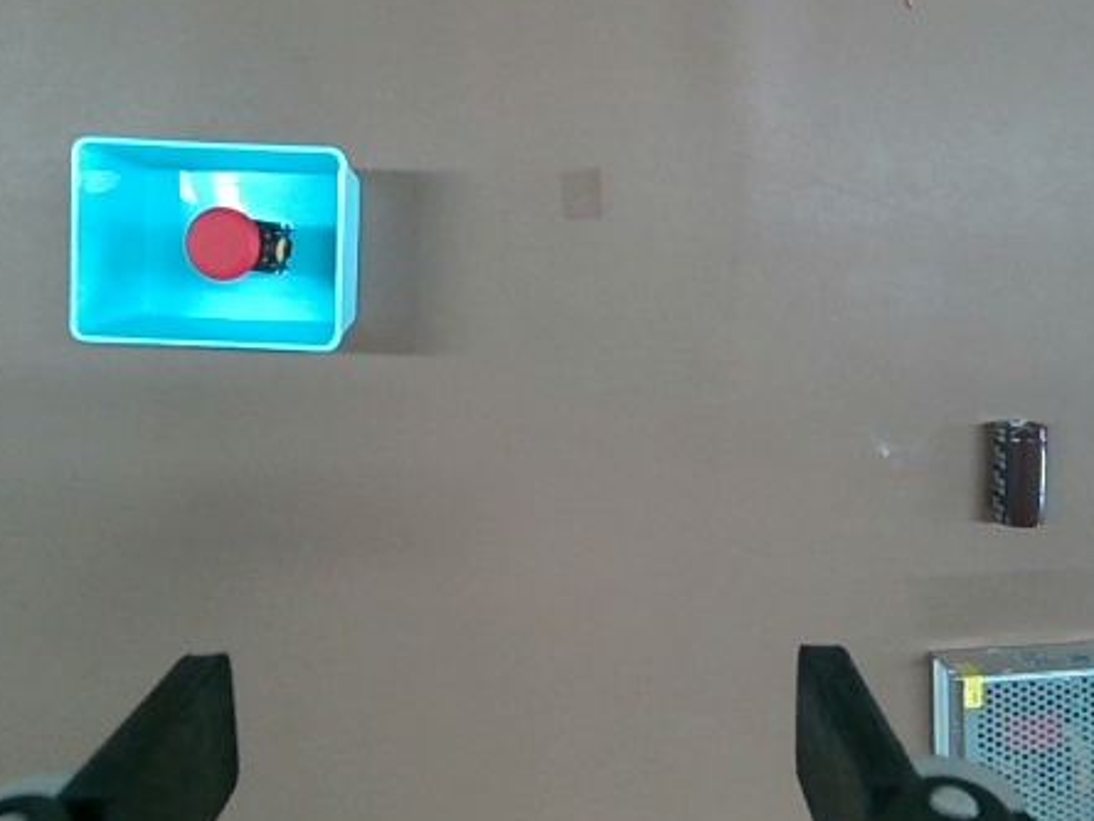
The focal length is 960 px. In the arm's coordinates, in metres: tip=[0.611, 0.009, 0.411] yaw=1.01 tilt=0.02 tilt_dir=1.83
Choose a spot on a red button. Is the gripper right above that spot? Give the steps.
Red button: at (220, 240)
Spot straight below the gripper: (555, 364)
Error right in the image ≈ -0.171 m
Error up in the image ≈ 0.079 m
Image right, in the arm's axes = (cos(yaw), sin(yaw)) = (cos(1.01), sin(1.01)) = (0.532, 0.847)
Image up, in the arm's axes = (-sin(yaw), cos(yaw)) = (-0.847, 0.532)
Move = error right × image right + error up × image up = -0.171 × (0.532, 0.847) + 0.079 × (-0.847, 0.532) = (-0.158, -0.103) m
Target = tip + move = (0.611, 0.009) + (-0.158, -0.103) = (0.453, -0.094) m
Length of the move = √((-0.158)² + (-0.103)²) = 0.189 m
Lined up (within 0.02 m)? 0.189 ≥ 0.02, so no
